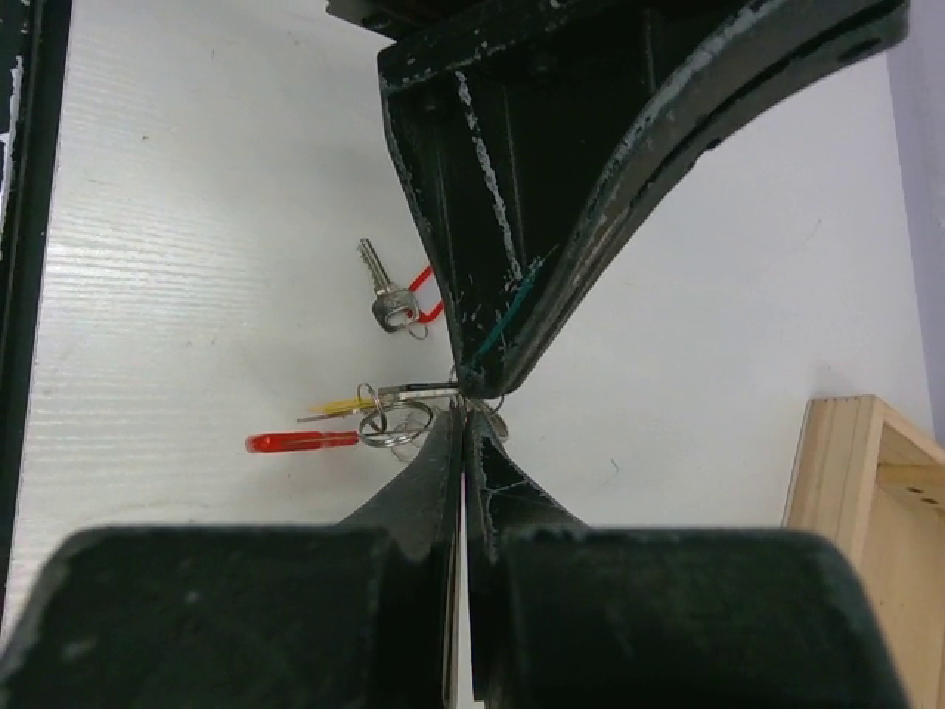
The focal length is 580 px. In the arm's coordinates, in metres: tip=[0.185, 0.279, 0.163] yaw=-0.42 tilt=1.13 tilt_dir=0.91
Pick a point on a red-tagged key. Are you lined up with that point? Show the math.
Red-tagged key: pixel (293, 442)
Where the gripper would land if lowered vertically: (324, 439)
Offset right in the picture ≈ -0.015 m
Offset up in the picture ≈ -0.001 m
Picture right, in the arm's axes = (cos(yaw), sin(yaw)) = (cos(-0.42), sin(-0.42)) = (0.913, -0.408)
Picture up, in the arm's axes = (-sin(yaw), cos(yaw)) = (0.408, 0.913)
Move = offset right * picture right + offset up * picture up = -0.015 * (0.913, -0.408) + (-0.001) * (0.408, 0.913) = (-0.014, 0.005) m
Target = tip + move = (0.185, 0.279) + (-0.014, 0.005) = (0.171, 0.284) m
Length of the move = sqrt((-0.014)^2 + 0.005^2) = 0.015 m
Lined up (within 0.02 m)? 0.015 < 0.02, so yes
